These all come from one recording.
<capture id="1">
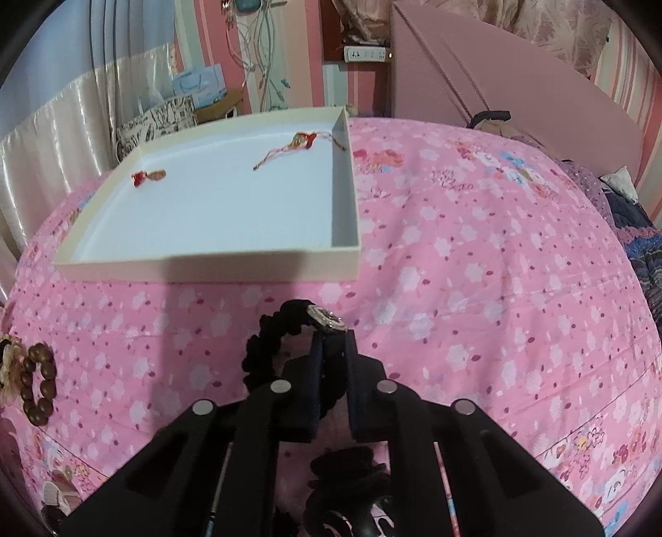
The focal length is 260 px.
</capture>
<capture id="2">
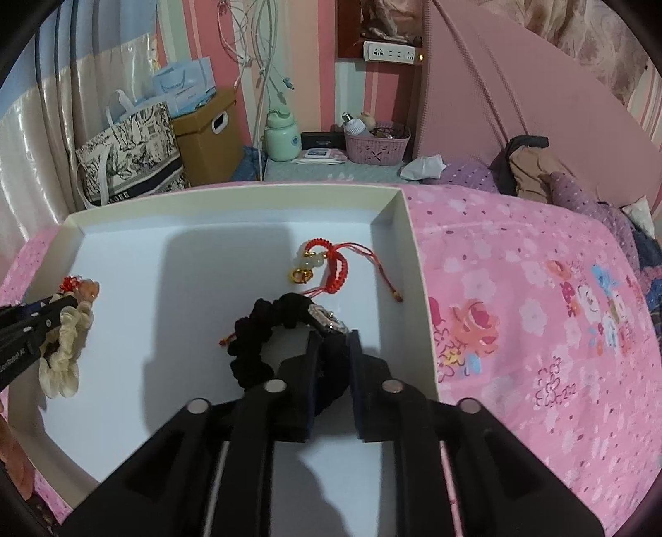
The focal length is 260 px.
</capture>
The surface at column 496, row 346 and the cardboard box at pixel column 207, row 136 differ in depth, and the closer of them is the surface at column 496, row 346.
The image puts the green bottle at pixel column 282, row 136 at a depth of twenty-seven inches.
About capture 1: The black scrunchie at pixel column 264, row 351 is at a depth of five inches.
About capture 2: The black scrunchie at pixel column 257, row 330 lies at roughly five inches from the camera.
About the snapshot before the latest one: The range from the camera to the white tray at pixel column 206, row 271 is six inches.
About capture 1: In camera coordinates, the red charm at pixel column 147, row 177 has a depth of eleven inches.
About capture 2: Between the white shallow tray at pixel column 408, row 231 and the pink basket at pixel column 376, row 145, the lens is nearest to the white shallow tray.
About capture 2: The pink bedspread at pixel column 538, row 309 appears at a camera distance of five inches.
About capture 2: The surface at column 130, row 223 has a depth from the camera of seven inches.
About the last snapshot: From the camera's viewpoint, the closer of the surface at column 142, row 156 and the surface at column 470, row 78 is the surface at column 142, row 156.
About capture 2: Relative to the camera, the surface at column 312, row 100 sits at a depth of twenty-six inches.
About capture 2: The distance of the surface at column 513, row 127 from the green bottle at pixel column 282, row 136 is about twenty-nine inches.
